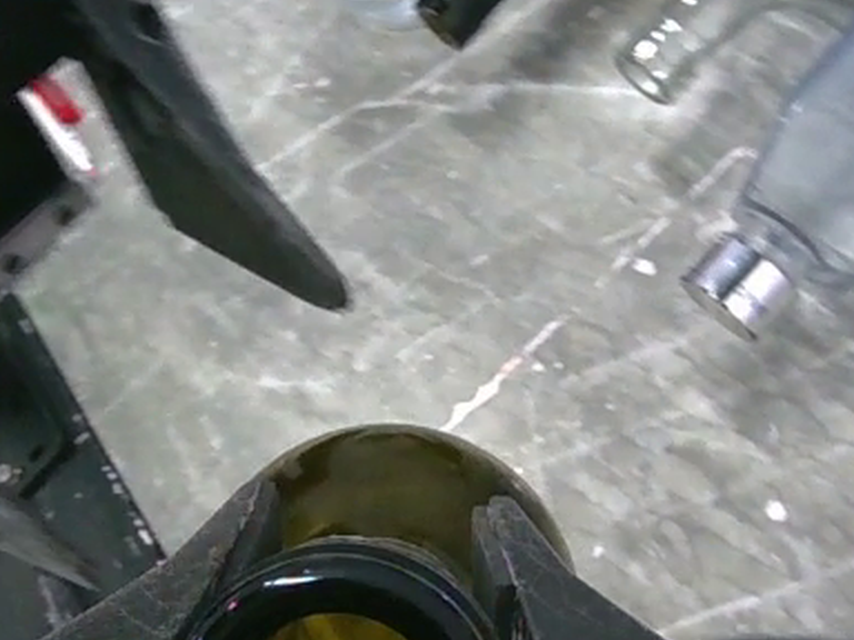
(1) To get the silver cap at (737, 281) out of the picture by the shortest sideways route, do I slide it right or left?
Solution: Right
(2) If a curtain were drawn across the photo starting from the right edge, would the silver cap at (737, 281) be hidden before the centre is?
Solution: Yes
